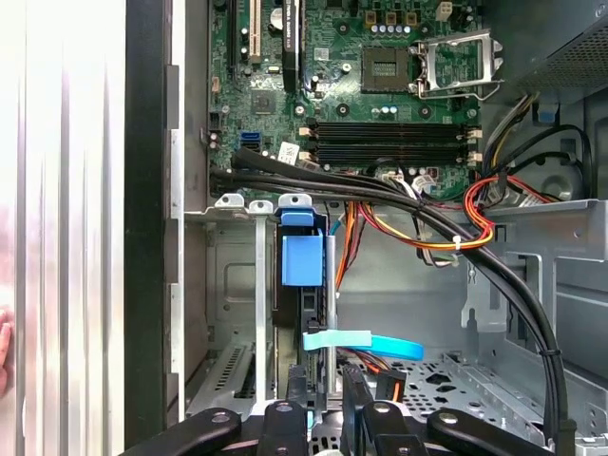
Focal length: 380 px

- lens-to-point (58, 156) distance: 13.7 inches
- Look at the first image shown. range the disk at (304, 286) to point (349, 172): 6.1 inches
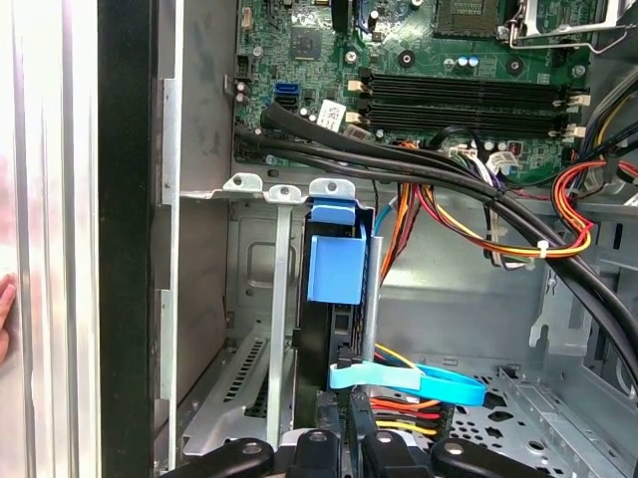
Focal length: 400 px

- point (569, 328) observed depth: 9.9 inches
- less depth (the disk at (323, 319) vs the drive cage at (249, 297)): The disk
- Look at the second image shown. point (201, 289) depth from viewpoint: 9.9 inches
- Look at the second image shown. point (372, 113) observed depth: 10.8 inches
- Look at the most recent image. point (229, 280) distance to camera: 12.4 inches
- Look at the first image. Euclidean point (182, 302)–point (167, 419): 2.2 inches
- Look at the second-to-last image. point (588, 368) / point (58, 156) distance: 18.7 inches
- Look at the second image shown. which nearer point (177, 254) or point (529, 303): Point (177, 254)
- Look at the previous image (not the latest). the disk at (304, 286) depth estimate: 7.9 inches
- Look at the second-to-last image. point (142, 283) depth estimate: 7.0 inches
